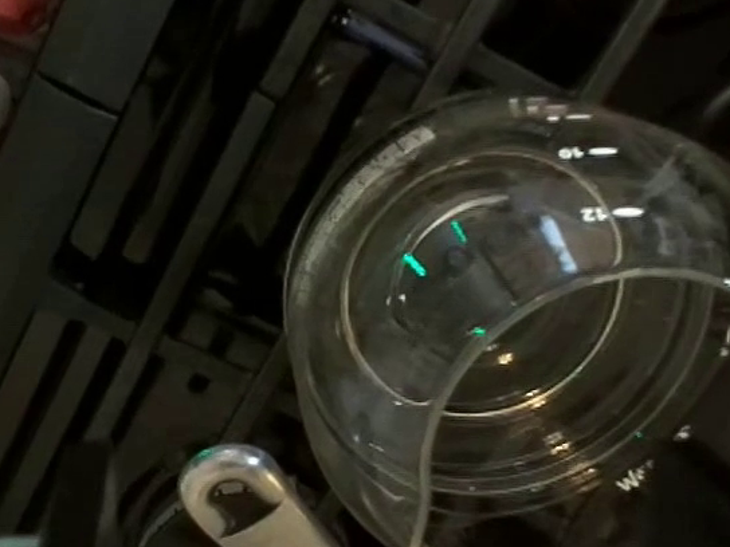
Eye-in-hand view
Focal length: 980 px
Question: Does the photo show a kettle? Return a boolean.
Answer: true

